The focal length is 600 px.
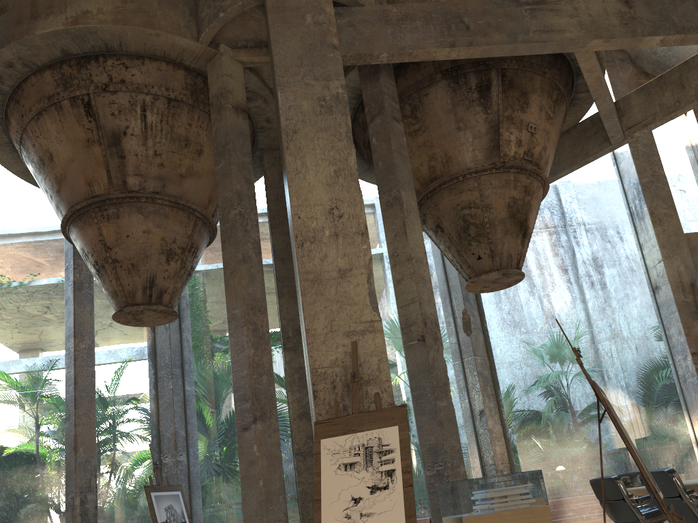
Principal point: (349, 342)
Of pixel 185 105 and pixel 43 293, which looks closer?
pixel 185 105

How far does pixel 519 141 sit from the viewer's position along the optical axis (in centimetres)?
776

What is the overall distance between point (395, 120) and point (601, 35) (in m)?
2.53

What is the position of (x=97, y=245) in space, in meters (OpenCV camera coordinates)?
(-3.11, -1.20, 7.42)

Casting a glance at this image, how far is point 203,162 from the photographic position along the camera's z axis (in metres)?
7.71

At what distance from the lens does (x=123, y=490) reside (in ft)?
123

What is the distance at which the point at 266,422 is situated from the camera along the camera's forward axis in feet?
19.8

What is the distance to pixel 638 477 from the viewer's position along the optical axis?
8231 millimetres

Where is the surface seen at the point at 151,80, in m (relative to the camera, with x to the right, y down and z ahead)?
(-2.35, -3.13, 7.14)

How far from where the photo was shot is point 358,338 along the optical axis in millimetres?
4765

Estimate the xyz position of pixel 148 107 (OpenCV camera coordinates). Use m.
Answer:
(-2.40, -2.82, 7.17)

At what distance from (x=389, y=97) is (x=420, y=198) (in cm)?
152

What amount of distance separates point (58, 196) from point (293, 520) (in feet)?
114

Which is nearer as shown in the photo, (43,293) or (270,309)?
(43,293)

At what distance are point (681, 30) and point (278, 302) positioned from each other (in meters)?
5.98

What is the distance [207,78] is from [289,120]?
9.53 ft

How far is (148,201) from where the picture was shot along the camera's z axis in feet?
24.1

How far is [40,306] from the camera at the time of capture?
42697mm

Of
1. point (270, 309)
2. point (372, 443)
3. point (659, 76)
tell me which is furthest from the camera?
point (270, 309)

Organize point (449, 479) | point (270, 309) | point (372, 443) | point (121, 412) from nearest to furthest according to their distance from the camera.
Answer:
point (372, 443)
point (449, 479)
point (121, 412)
point (270, 309)

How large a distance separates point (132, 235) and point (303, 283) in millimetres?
3474

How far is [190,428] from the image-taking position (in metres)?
35.5
